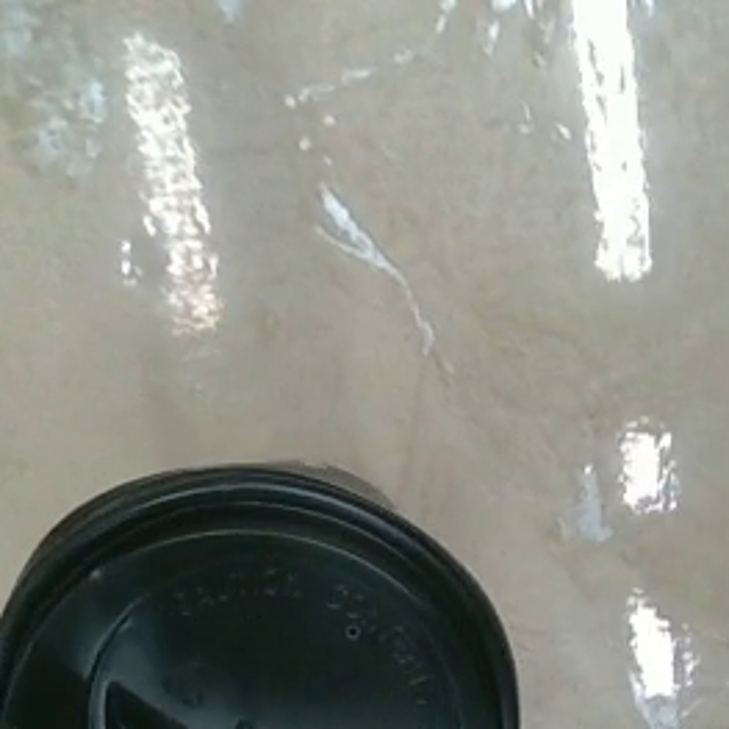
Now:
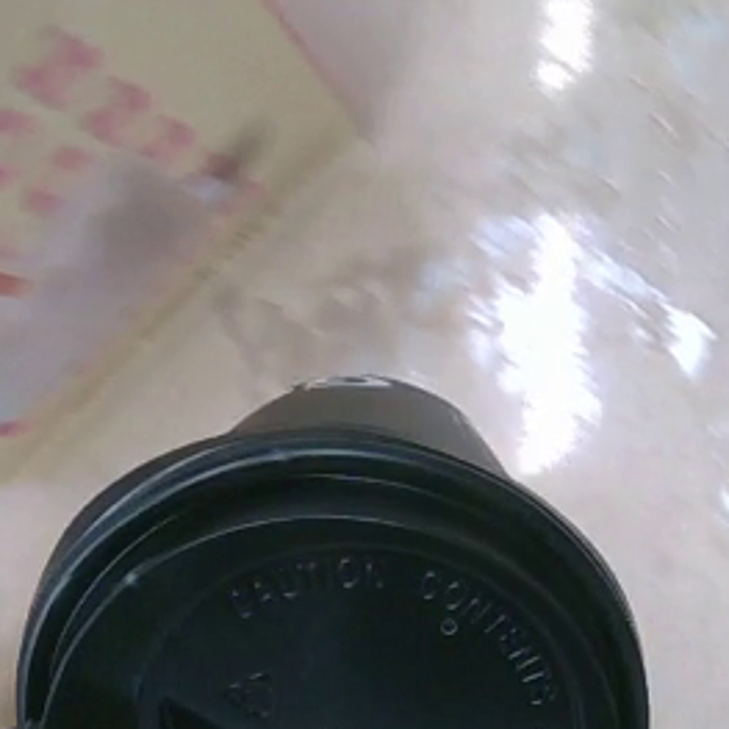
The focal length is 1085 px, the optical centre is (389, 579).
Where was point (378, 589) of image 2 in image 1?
moved
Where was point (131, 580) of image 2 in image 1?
moved
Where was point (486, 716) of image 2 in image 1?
moved
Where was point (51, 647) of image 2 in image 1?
moved
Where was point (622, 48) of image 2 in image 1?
out of view
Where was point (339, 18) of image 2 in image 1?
out of view
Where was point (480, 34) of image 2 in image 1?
out of view
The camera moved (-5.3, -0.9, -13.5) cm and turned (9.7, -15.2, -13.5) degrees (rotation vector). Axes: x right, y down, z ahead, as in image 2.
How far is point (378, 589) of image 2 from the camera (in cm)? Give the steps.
Match in image 1: it moved, so can't triangulate
Depth ≈ 13.7 cm
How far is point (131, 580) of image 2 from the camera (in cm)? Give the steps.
Match in image 1: it moved, so can't triangulate
Depth ≈ 13.6 cm
